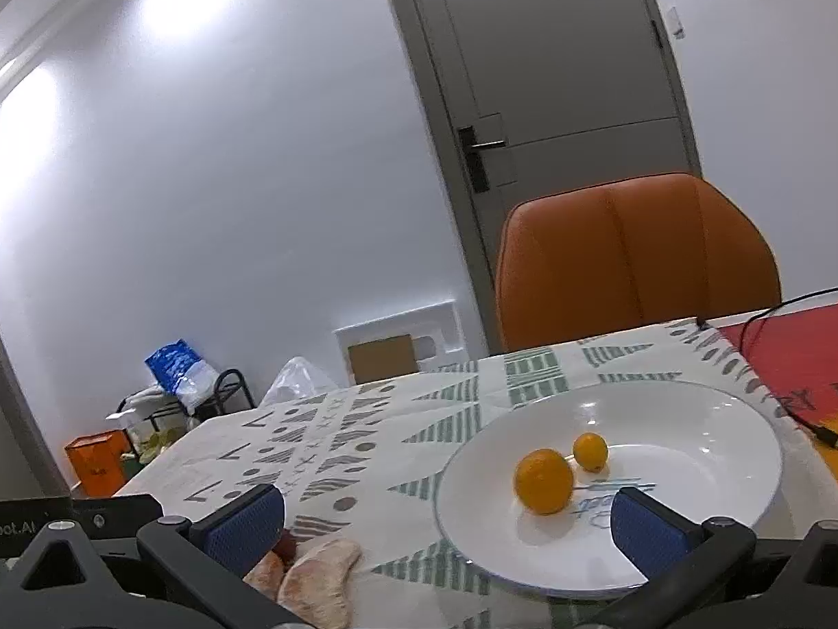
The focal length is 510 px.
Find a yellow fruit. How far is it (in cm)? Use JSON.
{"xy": [542, 475], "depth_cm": 29.3}
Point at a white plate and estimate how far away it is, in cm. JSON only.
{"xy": [695, 447], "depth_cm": 30.2}
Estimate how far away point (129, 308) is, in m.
1.97
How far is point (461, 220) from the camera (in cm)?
169.7
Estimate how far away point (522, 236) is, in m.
0.78
